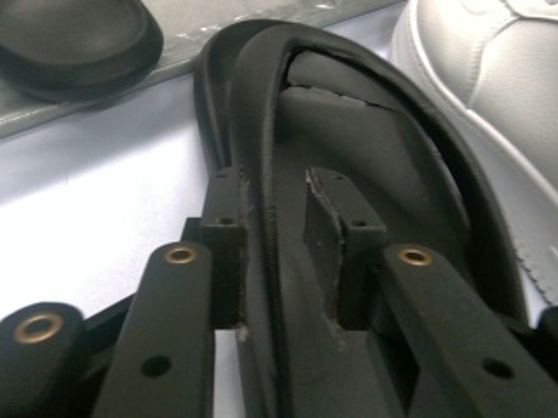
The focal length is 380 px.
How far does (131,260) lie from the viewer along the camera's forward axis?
0.157m

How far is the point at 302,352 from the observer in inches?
5.33

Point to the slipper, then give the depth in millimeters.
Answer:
(368, 175), 191 millimeters

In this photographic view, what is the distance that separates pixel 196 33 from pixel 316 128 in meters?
0.119

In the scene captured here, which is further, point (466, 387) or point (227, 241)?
point (227, 241)

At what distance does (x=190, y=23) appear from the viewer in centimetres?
25.5

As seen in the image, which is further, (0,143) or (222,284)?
(0,143)

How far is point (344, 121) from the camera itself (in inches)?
7.83

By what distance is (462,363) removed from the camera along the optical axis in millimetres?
53

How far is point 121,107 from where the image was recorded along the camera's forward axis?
205 mm

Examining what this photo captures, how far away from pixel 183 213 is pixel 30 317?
11.7cm

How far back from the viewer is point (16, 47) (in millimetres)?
169

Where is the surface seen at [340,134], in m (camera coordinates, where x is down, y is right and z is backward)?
(-0.038, 0.031, -0.195)

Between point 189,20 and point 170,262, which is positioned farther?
point 189,20

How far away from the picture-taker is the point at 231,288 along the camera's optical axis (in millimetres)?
82

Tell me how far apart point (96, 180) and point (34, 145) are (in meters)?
0.040

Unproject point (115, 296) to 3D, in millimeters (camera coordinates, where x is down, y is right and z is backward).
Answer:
(36, -66, -148)

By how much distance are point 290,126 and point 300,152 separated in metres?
0.016
